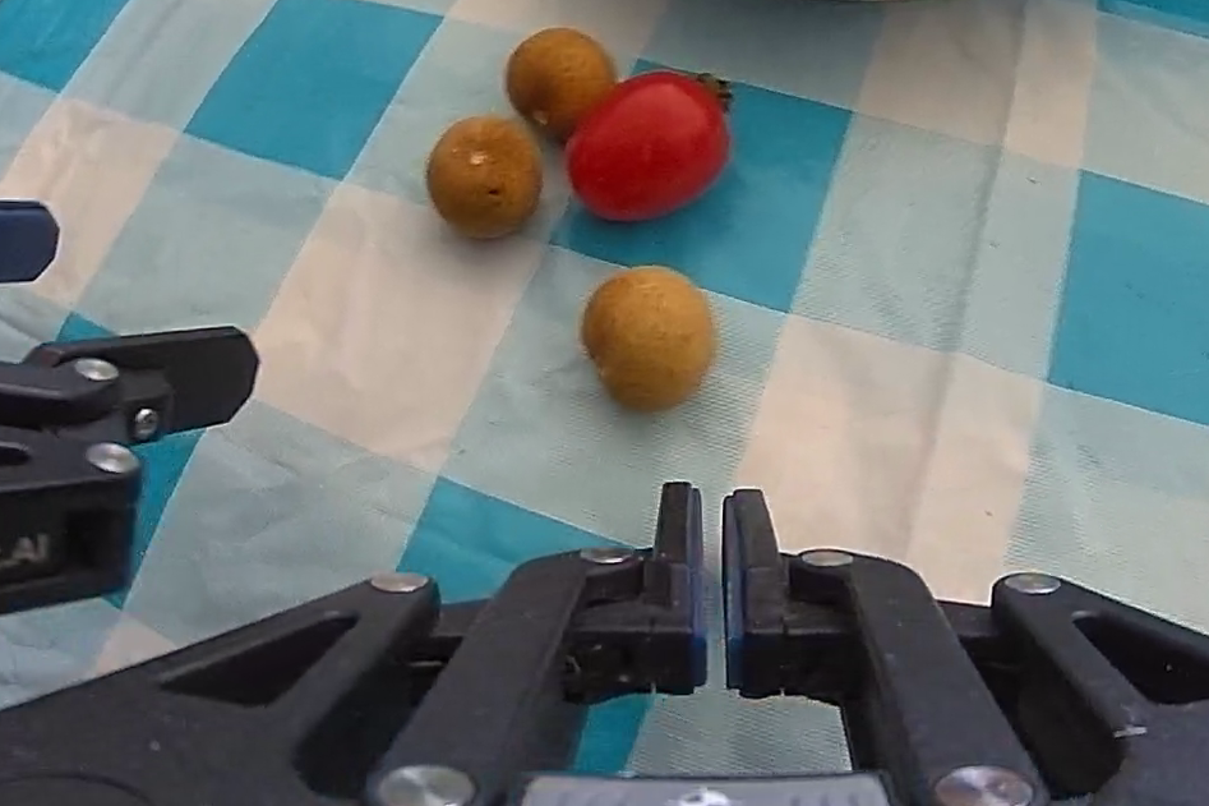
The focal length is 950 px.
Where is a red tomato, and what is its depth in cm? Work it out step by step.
Location: (646, 146)
Opposite edges: (563, 148), (730, 143)
Size in the image = √((730 - 563)² + (148 - 143)²) = 167 px
Real size ≈ 3.6 cm
Distance = focal length · real size / size in the image = 950 · 3.6 / 167 = 20.5 cm
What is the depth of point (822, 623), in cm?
9.7
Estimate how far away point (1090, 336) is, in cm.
19.2
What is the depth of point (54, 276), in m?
0.21
